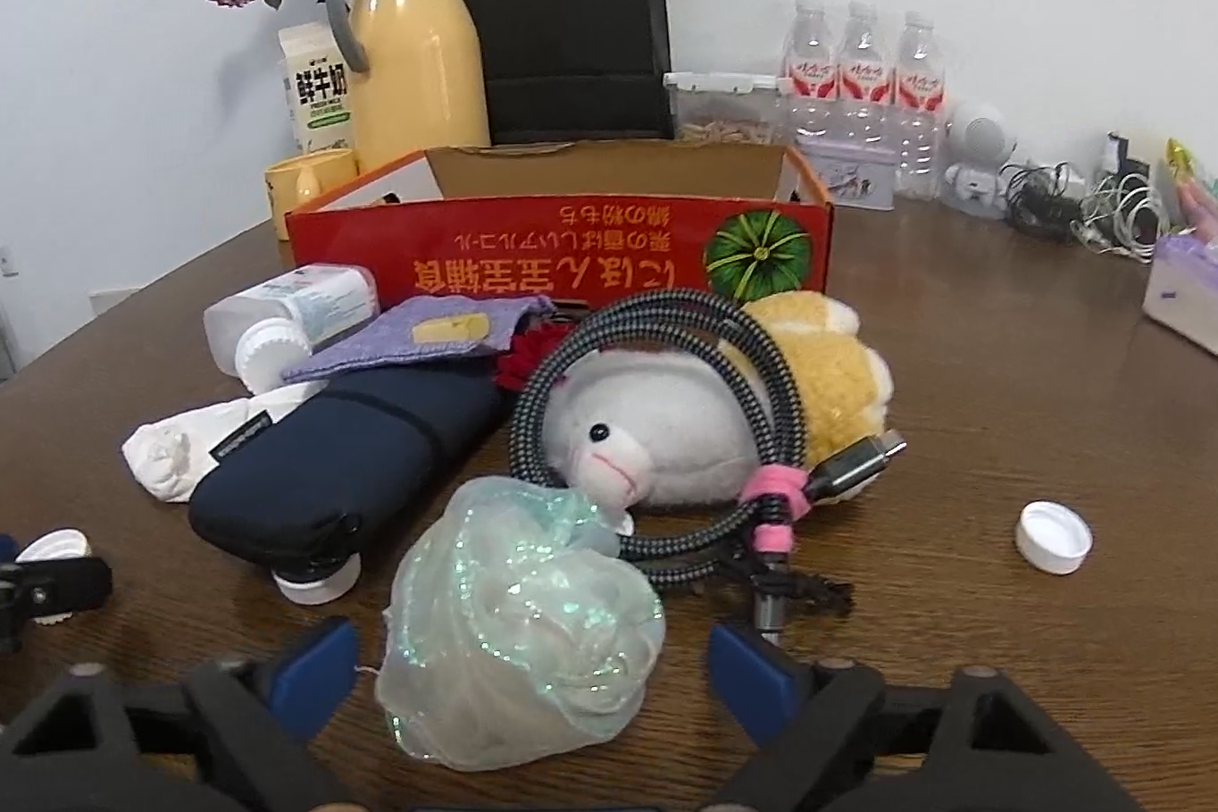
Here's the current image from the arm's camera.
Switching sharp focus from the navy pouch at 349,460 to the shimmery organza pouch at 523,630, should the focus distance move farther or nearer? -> Nearer.
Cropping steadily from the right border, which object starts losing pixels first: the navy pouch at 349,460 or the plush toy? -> The plush toy.
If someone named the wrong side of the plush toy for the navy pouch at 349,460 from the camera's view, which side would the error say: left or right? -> Right.
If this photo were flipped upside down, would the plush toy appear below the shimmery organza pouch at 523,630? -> Yes.
